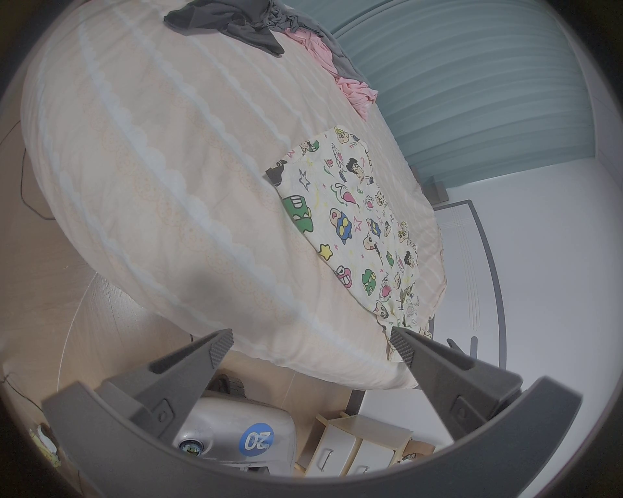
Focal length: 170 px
Prompt: Estimate the camera's range to the spot at pixel x=291, y=247. Answer in meters.
Response: 0.182 m

Prompt: Distance of the spot at pixel x=411, y=237 from the lens (meters)?
Response: 0.644 m

Prompt: Checking: how far is the spot at pixel x=334, y=145 from my camera right now (meters)?
Response: 0.290 m

